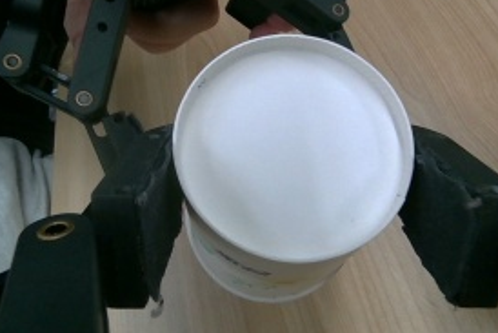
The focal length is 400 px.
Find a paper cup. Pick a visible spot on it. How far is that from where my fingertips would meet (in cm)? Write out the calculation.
Where the fingertips would meet: pixel (286, 155), depth ~ 11.2 cm
Paper cup: pixel (295, 146), depth ~ 8.6 cm
Ahead = object depth - fingertip depth = 8.6 - 11.2 = -2.6 cm
Right of the fingertips ~ 0.0 cm
Down from the fingertips ~ -0.3 cm
Straight-line distance = sqrt(ahead**2 + right**2 + down**2) = sqrt((-2.6)**2 + 0.0**2 + (-0.3)**2) = 2.6 cm
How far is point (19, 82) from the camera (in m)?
0.117
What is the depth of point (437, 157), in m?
0.083
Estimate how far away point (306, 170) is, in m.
0.085
